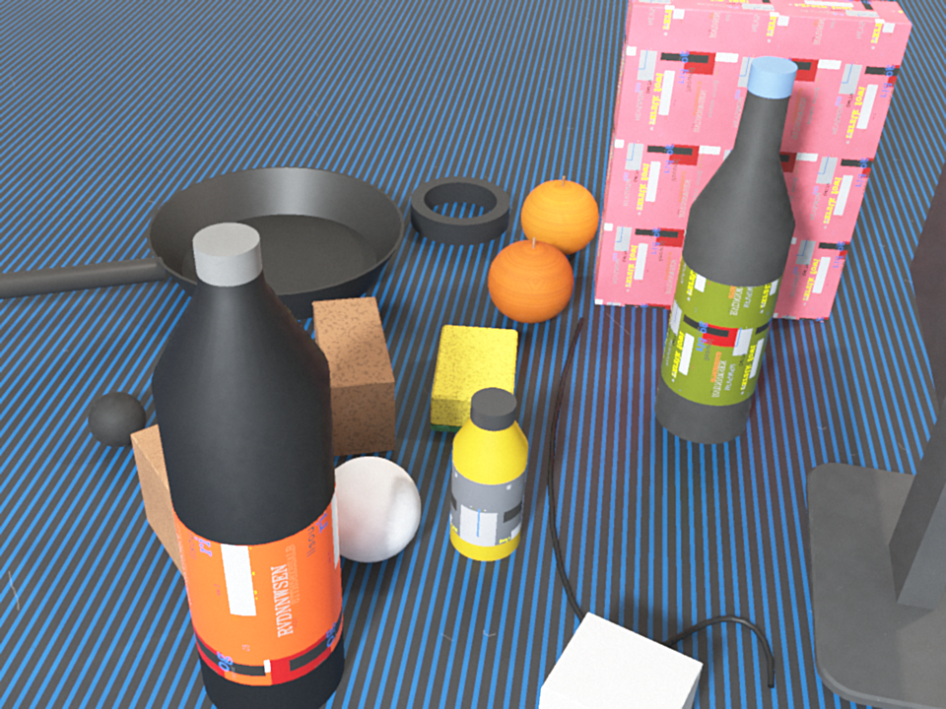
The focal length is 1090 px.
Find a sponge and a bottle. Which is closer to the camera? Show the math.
Sponge: at (469, 371), depth ≈ 87.7 cm
Bottle: at (252, 483), depth ≈ 53.4 cm
Depths: 53.4 < 87.7
Answer: bottle
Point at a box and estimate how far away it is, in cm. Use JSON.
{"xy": [357, 375], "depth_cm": 81.4}
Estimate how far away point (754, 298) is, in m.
0.790
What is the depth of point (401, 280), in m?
1.047
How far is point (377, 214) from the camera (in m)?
1.090
